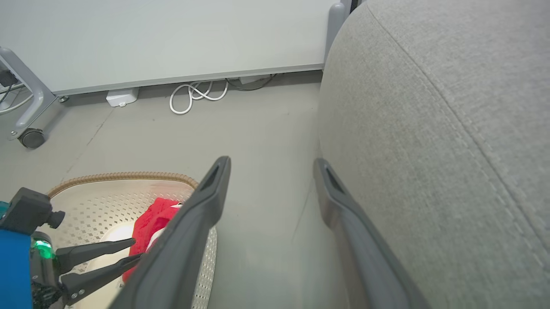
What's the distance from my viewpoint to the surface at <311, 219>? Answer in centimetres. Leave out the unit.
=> 42.6
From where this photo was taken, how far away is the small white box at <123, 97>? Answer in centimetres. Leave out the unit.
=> 70.2
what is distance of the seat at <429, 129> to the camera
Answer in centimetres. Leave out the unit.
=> 13.0
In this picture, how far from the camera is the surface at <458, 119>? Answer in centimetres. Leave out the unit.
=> 11.9
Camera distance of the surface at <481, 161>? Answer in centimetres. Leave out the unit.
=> 10.2
